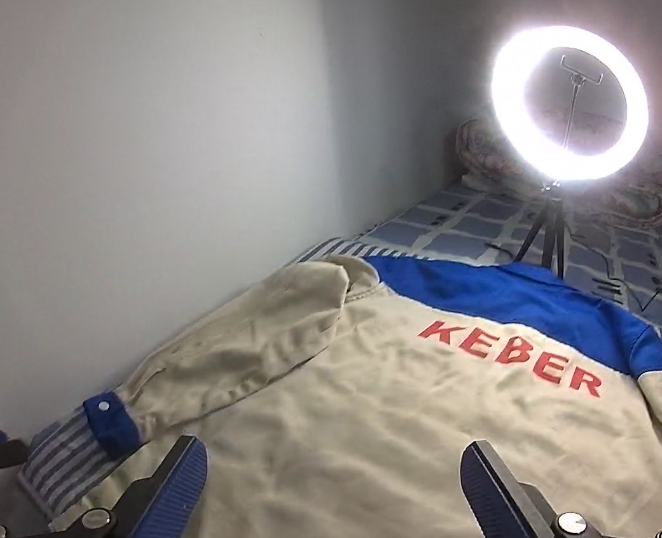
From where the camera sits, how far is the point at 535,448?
0.32m

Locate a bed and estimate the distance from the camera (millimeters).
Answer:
(613, 255), 775 millimeters

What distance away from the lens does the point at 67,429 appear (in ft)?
1.21

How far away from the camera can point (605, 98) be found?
47.0 cm

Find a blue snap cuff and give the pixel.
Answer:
(109, 423)

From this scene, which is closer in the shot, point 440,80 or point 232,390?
point 232,390

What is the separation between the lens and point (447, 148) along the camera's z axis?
1.21 metres

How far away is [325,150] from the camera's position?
76.6 cm

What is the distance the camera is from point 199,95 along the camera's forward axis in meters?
0.53

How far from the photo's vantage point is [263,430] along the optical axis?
0.37 meters

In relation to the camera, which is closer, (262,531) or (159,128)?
(262,531)

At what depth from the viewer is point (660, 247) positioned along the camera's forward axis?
83.3cm

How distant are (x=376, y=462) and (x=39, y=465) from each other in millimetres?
394

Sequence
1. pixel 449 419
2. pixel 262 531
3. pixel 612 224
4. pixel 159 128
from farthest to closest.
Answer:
pixel 612 224 > pixel 159 128 > pixel 449 419 > pixel 262 531

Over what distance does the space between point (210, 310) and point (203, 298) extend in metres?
0.03

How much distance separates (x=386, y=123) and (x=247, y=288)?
542 millimetres

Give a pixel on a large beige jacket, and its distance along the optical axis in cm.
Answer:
(360, 465), 32.4 cm

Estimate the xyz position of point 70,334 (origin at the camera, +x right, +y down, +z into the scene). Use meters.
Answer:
(-0.342, 0.071, 0.425)

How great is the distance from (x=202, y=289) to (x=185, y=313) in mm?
47

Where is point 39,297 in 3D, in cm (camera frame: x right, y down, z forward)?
(-36.2, 1.7, 38.7)
